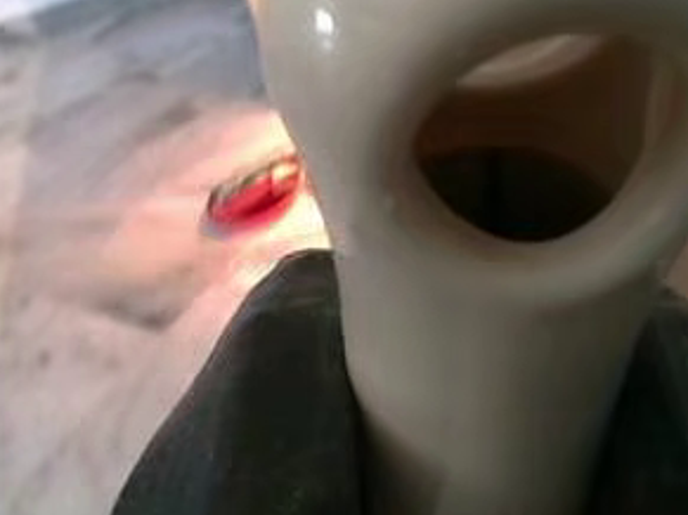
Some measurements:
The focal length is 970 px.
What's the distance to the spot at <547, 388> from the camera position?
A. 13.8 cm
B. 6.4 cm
B. 6.4 cm
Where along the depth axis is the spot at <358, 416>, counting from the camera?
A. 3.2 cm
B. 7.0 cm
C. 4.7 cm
B. 7.0 cm
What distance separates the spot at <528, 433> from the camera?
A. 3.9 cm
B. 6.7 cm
B. 6.7 cm
